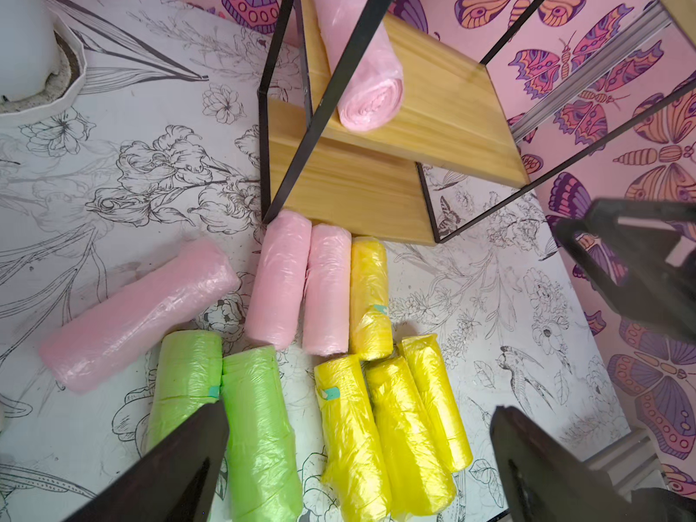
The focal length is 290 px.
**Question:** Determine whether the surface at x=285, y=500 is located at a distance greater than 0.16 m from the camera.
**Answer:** yep

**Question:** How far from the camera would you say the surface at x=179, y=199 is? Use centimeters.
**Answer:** 33.2 cm

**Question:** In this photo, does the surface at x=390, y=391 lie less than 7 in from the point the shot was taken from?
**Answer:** nope

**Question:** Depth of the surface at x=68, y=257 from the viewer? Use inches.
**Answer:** 10.7 in

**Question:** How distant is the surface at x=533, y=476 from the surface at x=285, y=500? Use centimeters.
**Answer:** 22.5 cm

